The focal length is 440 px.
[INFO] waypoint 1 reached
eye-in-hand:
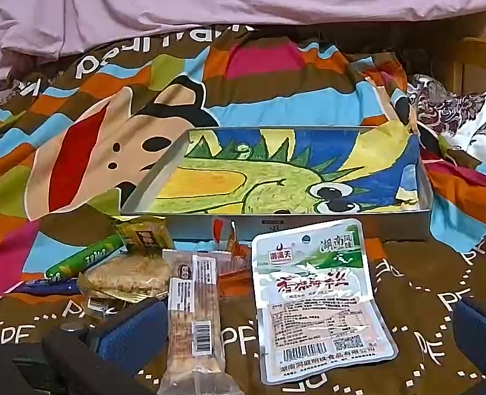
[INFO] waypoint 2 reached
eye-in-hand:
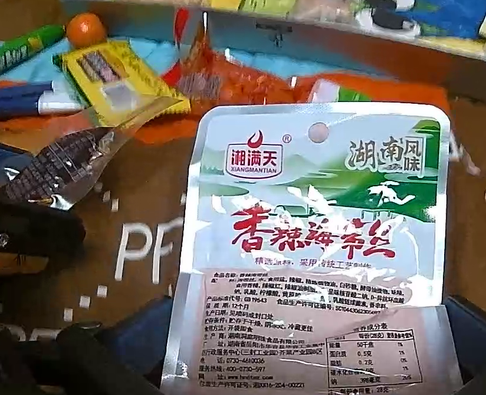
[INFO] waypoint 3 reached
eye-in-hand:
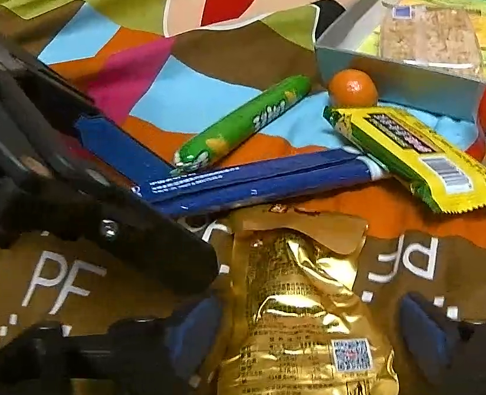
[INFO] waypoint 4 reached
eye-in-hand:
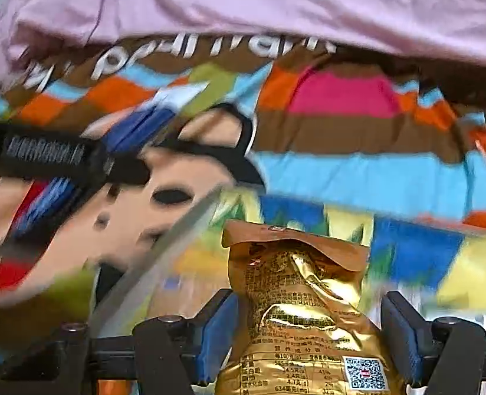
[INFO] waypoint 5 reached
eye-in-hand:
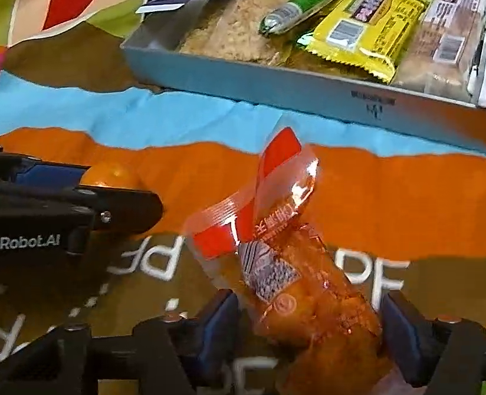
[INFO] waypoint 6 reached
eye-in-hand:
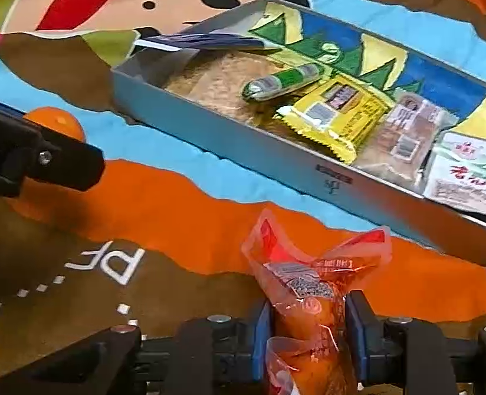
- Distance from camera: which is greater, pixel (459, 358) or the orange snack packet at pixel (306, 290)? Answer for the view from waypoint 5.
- the orange snack packet at pixel (306, 290)
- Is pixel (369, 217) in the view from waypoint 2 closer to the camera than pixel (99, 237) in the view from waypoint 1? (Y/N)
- Y
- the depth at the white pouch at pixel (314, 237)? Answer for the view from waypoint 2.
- about 14.6 cm
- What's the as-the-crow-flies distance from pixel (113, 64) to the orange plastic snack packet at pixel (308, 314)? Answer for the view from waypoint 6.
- about 31.2 cm
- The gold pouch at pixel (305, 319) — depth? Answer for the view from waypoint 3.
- about 15.5 cm
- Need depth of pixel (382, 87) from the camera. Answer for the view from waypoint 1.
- about 76.9 cm
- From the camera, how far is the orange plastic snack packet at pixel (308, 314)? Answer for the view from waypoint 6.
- about 12.1 cm
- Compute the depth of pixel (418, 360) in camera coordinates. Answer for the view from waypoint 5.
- about 8.6 cm
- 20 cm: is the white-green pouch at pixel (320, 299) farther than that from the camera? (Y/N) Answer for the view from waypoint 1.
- Y
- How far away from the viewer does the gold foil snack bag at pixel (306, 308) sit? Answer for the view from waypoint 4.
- about 13.2 cm
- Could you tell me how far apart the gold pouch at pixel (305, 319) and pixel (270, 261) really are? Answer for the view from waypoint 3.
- about 3.0 cm
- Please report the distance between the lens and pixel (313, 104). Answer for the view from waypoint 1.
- about 72.2 cm
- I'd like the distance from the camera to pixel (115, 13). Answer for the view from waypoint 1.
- about 91.3 cm
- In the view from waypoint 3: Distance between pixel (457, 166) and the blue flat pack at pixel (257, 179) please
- about 9.6 cm
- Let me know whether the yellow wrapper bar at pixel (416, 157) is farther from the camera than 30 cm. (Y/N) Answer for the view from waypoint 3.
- N
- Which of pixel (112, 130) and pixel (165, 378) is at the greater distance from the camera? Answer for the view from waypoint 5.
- pixel (112, 130)
